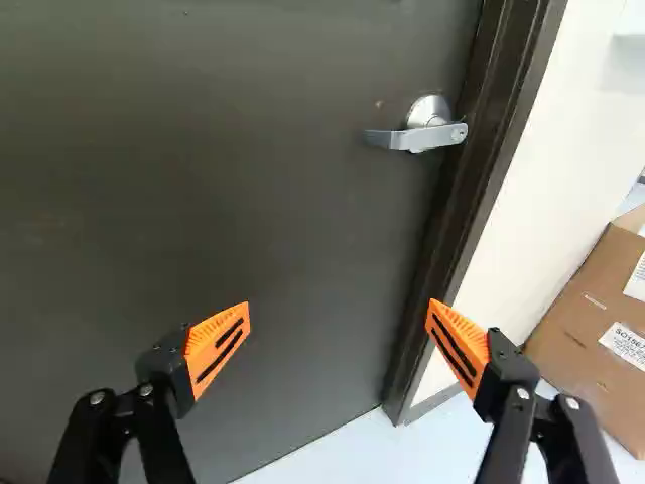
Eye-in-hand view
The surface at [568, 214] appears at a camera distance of 60cm.
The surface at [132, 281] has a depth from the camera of 31cm.
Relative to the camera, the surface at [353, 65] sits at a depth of 30cm.
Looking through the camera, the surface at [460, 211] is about 44cm away.
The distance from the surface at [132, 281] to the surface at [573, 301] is 129cm.
